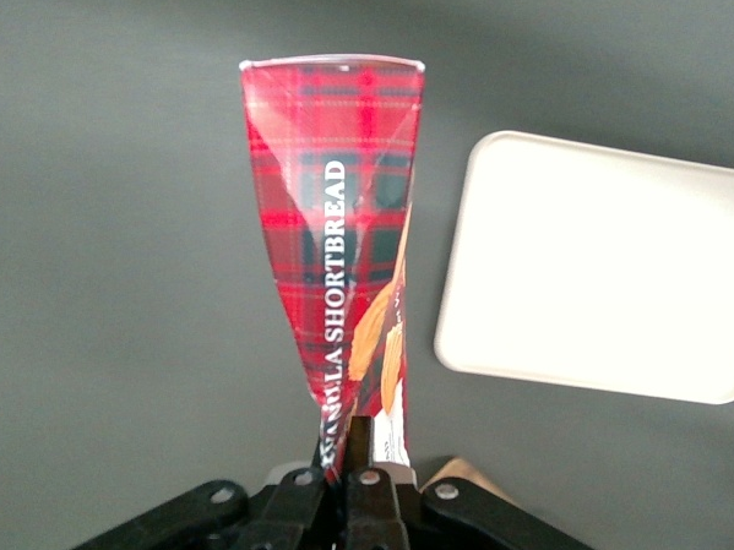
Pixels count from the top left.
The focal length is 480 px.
From the lens, pixel (284, 131) is about 4.1in away.
Out of pixel (403, 67) and pixel (294, 442), the one further from the camera is pixel (294, 442).
The vector from pixel (101, 278) to pixel (403, 67) has a length of 20.6in.
The vector from pixel (212, 464) to pixel (689, 407) has a length of 22.8in.
A straight line from pixel (31, 314) to pixel (294, 442) would be 13.0in long.
The distance between the lens and pixel (689, 407) is 21.8in.
Pixel (31, 314) is at a depth of 21.1in.
The range from the camera to pixel (101, 278) is 20.8in.
